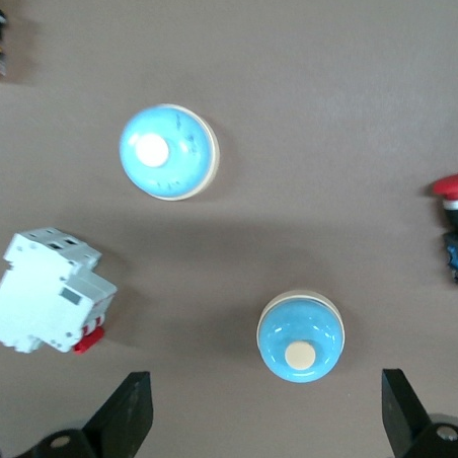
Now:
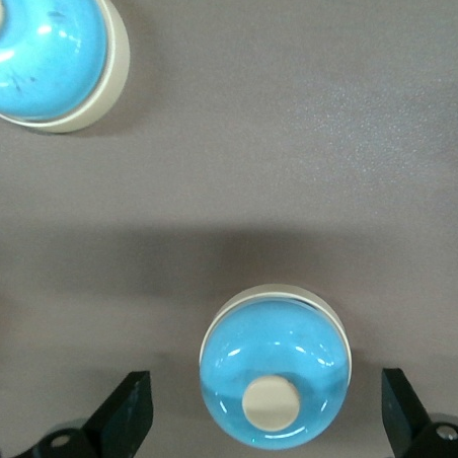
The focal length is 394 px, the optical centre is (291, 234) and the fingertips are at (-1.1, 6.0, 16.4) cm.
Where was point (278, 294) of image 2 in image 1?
[303, 296]
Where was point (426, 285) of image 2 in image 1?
[390, 291]
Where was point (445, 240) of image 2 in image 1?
[402, 266]
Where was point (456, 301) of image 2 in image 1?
[407, 302]
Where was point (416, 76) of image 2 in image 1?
[387, 171]
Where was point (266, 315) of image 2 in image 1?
[297, 309]
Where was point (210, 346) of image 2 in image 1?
[264, 324]
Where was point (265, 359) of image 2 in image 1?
[297, 332]
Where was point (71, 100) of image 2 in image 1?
[191, 187]
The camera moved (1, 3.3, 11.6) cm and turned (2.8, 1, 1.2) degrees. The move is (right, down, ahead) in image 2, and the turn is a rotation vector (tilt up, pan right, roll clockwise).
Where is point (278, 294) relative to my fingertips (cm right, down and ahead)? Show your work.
Match in image 1: (303, 296)
Lens distortion: small
Corrected for the turn = (303, 296) rotated by (-2.8, -1, -1.2) degrees = (298, 316)
Disparity in y = 316 - 294 = 22 px
Pixels from centre = 316 - 234 = 82 px
Depth = (focal length · move down - pixels from centre · move ahead) / disparity = (394 · 3.3 - 82 · 11.6) / 22 = (1300.2 - 951.2) / 22 = 349 / 22 = 15.9 cm
Right of the camera = (x - centre x) · depth / focal length = (278 - 291) · 15.9 / 394 = -0.5 cm
Down from the camera = (y - centre y) · depth / focal length = (294 - 234) · 15.9 / 394 = 2.4 cm
Offset = (right, down, depth) - fingertips = (-0.5, 2.4, 15.9) - (-1.1, 6.0, 16.4) = (0.6, -3.6, -0.5) cm
Would closing now pinch that exact spot? no
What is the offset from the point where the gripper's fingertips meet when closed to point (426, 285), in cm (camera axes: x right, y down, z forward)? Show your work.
Match in image 1: (390, 291)
Lens distortion: small
Corrected for the turn = (390, 291) rotated by (-2.8, -1, -1.2) degrees = (385, 308)
Disparity in x = 385 - 426 = -41 px
Pixels from centre = 385 - 291 = 94 px
Depth = (focal length · move right - pixels from centre · move ahead) / disparity = (394 · 1 - 94 · 11.6) / (-41) = (394 - 1090.4) / (-41) = -696.4 / (-41) = 17.0 cm
Right of the camera = (x - centre x) · depth / focal length = (426 - 291) · 17.0 / 394 = 5.8 cm
Down from the camera = (y - centre y) · depth / focal length = (285 - 234) · 17.0 / 394 = 2.2 cm
Offset = (right, down, depth) - fingertips = (5.8, 2.2, 17.0) - (-1.1, 6.0, 16.4) = (6.9, -3.8, 0.6) cm
Would closing now pinch that exact spot? no
